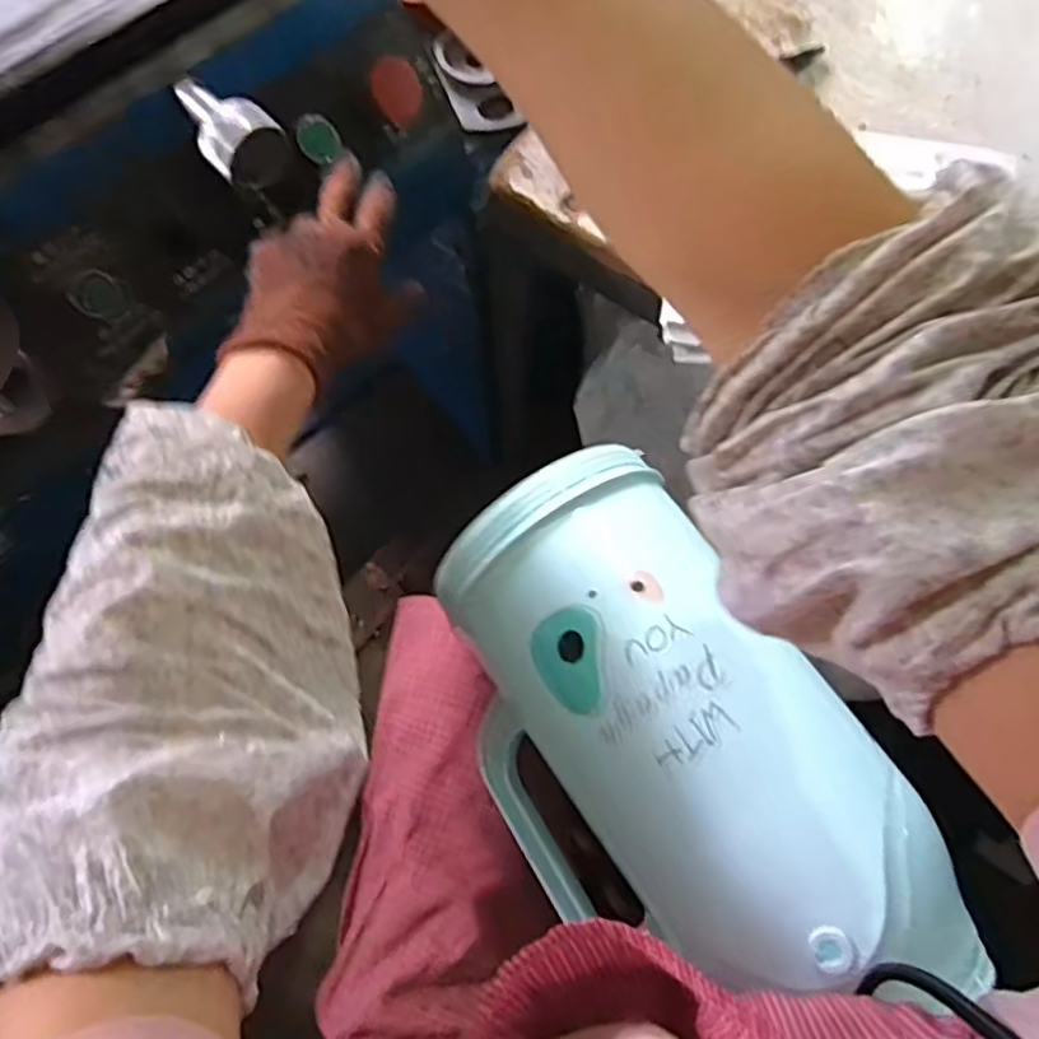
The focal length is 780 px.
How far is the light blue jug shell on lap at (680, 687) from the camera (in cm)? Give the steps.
Endpoints: (543, 468), (979, 1000)
True span ~ 36.0 cm
Apparent span = sqrt((979 - 543)**2 + (1000 - 468)**2) = 688 px
Distance = focal length * true span / apparent span = 780 * 36.0 / 688 = 40.8 cm
